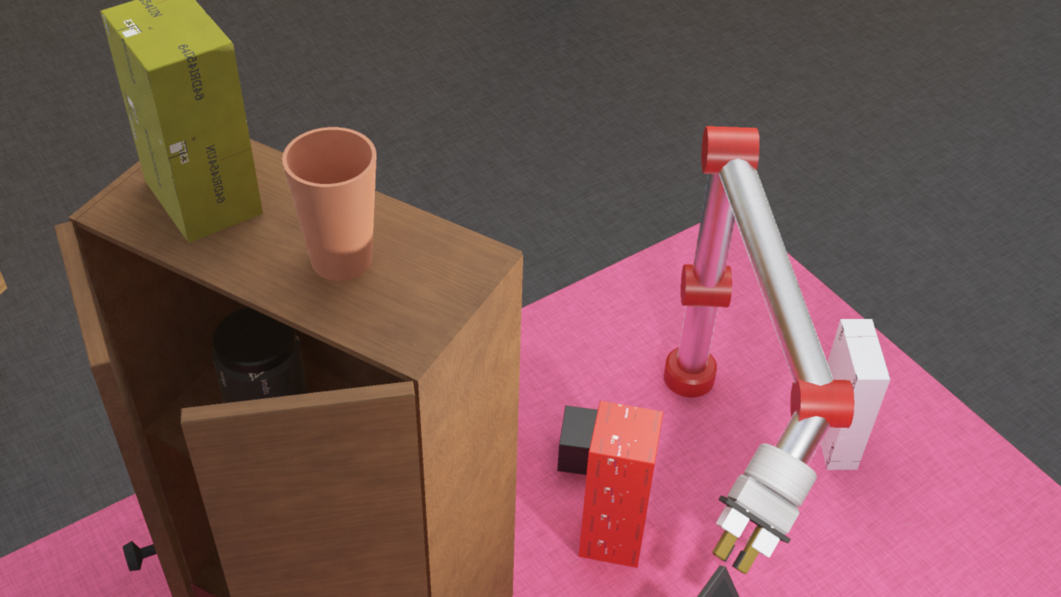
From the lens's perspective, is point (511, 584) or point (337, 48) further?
point (337, 48)

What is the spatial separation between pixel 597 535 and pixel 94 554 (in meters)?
0.59

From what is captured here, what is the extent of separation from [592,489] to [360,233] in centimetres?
53.4

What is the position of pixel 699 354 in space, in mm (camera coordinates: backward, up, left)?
(-1595, -73, -219)

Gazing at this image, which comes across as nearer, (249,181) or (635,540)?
(249,181)

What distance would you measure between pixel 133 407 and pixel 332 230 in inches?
15.32

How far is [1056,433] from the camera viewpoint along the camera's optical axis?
2.40 m

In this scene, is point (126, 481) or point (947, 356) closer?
point (126, 481)

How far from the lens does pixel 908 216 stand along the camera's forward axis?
282.4 centimetres

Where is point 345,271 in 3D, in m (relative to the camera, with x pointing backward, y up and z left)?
(-0.965, 0.021, 0.145)

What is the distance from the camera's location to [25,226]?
272.4cm

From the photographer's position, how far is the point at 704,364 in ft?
5.30

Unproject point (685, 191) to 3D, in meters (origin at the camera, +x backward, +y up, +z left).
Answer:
(-2.866, 0.250, -0.362)

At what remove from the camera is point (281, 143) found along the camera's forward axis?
2949 millimetres

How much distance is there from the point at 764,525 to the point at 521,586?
30.9cm

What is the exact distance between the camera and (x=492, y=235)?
274.5cm

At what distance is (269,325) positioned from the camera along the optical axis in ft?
3.78

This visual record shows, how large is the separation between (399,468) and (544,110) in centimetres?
219.5

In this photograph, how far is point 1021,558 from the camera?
148.1 cm

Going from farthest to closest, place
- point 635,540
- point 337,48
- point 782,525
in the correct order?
point 337,48, point 635,540, point 782,525

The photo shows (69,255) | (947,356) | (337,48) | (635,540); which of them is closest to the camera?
(69,255)

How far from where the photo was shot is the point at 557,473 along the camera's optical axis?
61.02 inches

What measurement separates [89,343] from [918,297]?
2082 mm
